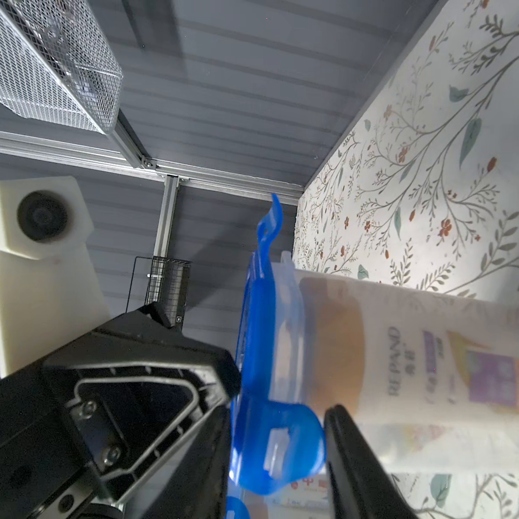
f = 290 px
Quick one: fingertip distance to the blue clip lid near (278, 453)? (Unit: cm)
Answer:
about 0.9 centimetres
